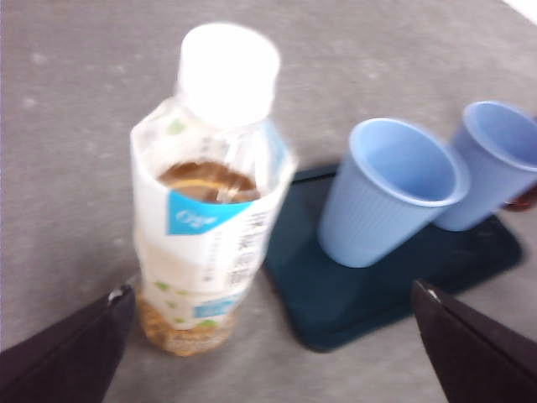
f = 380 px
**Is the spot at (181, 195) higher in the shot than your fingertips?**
yes

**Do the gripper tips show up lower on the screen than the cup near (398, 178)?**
yes

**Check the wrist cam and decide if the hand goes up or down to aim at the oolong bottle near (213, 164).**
up

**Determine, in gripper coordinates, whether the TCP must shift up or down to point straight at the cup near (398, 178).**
down

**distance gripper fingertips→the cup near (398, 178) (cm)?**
22.4

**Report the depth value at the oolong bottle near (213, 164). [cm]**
12.8

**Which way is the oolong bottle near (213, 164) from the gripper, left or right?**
left

